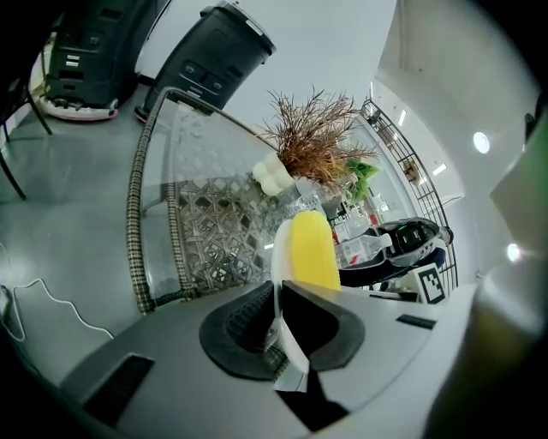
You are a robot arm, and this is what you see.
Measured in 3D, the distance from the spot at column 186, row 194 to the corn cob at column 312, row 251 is 7.4 inches.
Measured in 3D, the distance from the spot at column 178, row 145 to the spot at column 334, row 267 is 11.8 inches.
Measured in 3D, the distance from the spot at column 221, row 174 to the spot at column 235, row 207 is 3.0 inches.
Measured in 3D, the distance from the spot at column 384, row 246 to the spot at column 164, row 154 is 19.4 inches.
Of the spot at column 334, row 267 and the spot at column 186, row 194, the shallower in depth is the spot at column 334, row 267.
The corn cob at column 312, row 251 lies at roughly 5.1 inches from the camera.
